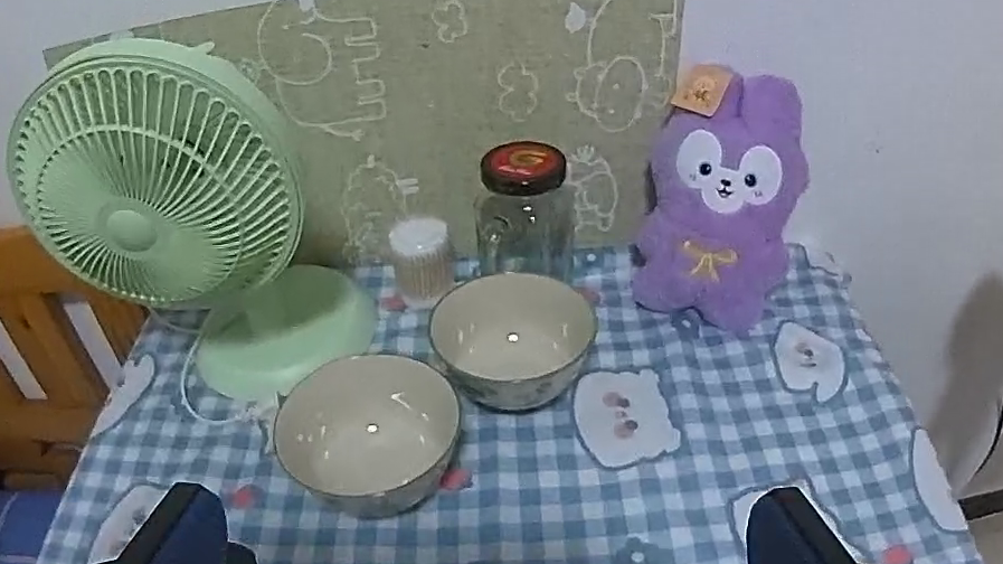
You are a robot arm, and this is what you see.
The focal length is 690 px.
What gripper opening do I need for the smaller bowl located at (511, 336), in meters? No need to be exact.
Somewhere near 0.12 meters.

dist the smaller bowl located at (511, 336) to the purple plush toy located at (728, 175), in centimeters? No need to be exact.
23 centimeters

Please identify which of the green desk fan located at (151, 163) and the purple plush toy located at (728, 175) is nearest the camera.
The closer one is the green desk fan.

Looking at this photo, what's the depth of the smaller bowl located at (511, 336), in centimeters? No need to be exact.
Looks like 56 centimeters.

